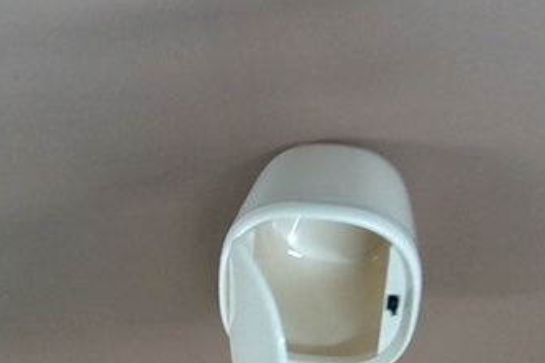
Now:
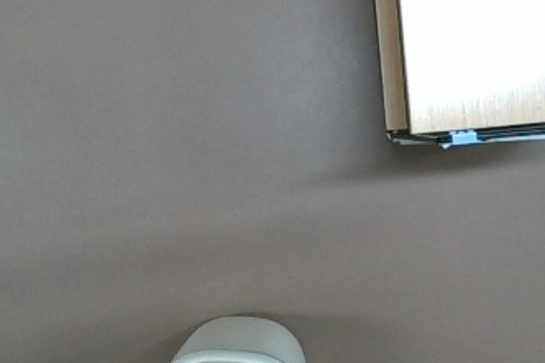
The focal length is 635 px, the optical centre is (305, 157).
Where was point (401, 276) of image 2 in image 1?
[542, 97]
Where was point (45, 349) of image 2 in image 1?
[94, 174]
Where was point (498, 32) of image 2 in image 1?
out of view
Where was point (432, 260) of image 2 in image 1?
out of view
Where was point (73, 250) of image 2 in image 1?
[113, 57]
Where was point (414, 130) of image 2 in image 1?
out of view
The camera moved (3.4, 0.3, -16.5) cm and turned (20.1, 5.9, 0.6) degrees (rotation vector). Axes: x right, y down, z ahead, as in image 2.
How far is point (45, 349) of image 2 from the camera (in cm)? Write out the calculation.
Same point in image 1: (94, 174)
Lens distortion: small
Without the rotation = (94, 174) rotated by (-20.1, -5.9, -0.6) degrees = (-1, 418)
Shift in y = 418 - 349 = 69 px
Pixels from centre = 418 - 157 = 261 px
Depth = (focal length * move down - pixels from centre * move ahead) / shift = (635 * 0.3 - 261 * (-16.5)) / 69 = (190.5 - (-4306.5)) / 69 = 4497 / 69 = 65.2 cm
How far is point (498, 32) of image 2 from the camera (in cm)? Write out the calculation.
Same point in image 1: out of view, so can't triangulate
Estimated depth ≈ 49.3 cm
